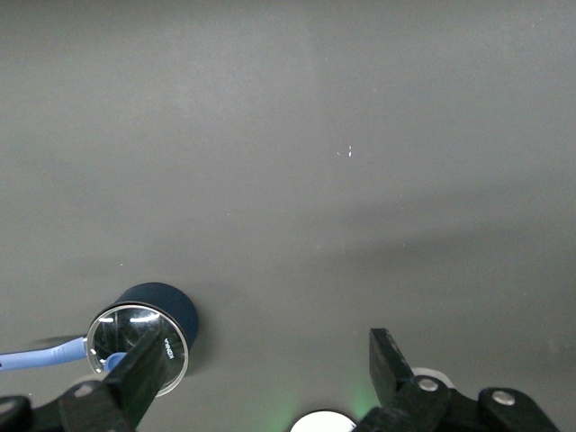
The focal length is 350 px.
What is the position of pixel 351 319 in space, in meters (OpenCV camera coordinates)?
(0.112, 0.185, 0.643)

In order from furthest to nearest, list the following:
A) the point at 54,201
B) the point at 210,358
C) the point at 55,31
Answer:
the point at 210,358, the point at 54,201, the point at 55,31

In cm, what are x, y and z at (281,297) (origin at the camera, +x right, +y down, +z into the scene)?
(-1.8, 14.1, 63.4)

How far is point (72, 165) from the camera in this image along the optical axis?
57.9cm

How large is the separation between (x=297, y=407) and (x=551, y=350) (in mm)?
496

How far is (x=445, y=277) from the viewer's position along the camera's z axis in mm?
617

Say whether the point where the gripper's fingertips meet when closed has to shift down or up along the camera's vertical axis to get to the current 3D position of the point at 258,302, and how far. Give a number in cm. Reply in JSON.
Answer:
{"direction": "down", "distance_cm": 8.9}

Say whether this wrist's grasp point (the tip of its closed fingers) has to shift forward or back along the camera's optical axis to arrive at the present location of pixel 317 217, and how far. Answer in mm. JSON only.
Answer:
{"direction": "forward", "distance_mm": 430}

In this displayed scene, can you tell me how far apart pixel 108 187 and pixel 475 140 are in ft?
2.00

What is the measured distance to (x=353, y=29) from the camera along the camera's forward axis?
516 millimetres

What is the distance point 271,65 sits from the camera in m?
0.53

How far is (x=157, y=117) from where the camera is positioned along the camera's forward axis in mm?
556

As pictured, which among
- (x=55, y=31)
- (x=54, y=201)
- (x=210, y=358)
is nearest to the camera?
(x=55, y=31)

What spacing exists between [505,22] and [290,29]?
316mm

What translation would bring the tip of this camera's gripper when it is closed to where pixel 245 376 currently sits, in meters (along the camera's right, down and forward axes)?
(-0.079, 0.245, 0.516)

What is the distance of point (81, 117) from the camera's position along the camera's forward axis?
55.8 cm

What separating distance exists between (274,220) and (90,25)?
41.0cm

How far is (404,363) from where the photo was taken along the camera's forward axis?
0.391 feet

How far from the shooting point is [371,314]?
63.9cm

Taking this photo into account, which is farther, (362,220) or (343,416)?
(343,416)

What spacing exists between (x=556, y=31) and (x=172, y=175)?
626mm

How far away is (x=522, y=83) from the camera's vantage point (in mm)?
530

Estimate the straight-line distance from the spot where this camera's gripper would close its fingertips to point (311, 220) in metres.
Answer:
0.44

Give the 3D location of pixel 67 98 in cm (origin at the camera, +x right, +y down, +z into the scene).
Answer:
(-35.5, -19.3, 55.1)

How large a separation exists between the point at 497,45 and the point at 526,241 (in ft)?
1.06

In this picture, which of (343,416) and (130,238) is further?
(343,416)
